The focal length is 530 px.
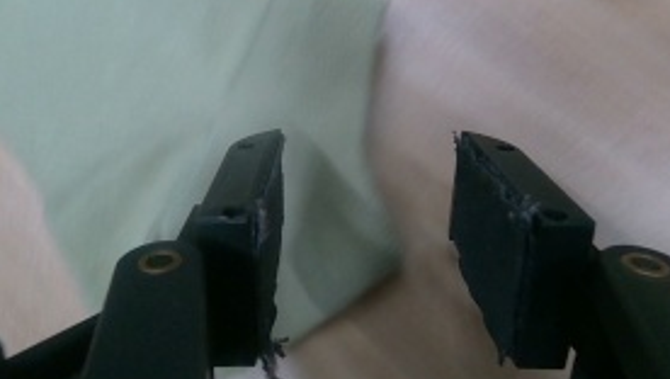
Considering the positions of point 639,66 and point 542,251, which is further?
point 639,66

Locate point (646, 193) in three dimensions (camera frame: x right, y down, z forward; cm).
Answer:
(6.6, 0.1, 11.4)

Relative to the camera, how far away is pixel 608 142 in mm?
116

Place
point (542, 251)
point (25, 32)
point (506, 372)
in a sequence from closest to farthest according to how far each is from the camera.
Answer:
point (542, 251)
point (506, 372)
point (25, 32)

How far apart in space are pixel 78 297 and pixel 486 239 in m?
0.093

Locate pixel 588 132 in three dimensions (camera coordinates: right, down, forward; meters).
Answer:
(0.056, -0.013, 0.117)

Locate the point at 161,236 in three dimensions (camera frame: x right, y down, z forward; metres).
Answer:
(-0.039, 0.011, 0.120)

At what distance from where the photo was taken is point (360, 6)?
126 mm

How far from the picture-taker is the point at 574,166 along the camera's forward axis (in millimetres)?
116

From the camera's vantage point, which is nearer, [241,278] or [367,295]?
[241,278]

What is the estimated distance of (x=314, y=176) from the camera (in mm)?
102

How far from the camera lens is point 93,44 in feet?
0.427

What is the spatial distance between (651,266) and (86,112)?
12.1 centimetres

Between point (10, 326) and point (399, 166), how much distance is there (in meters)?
0.097

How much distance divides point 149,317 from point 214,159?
0.064 meters

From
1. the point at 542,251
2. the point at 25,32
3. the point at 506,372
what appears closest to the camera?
the point at 542,251

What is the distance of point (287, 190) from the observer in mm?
102

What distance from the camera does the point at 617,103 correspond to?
4.62 inches

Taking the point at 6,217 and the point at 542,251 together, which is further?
the point at 6,217

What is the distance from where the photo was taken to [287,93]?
0.124 metres

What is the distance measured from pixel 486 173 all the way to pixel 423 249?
37 mm

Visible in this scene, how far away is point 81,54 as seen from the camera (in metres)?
0.130

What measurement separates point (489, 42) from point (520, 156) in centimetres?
4.7
